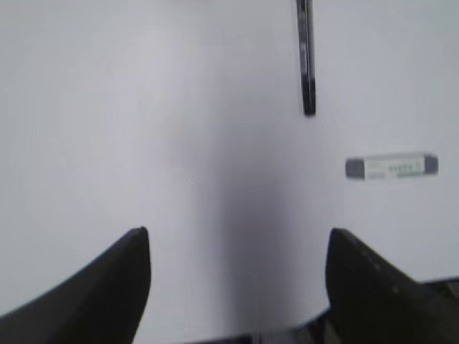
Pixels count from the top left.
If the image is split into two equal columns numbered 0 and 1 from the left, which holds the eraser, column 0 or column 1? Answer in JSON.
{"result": "column 1"}
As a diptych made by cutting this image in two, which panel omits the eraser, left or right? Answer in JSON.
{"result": "left"}
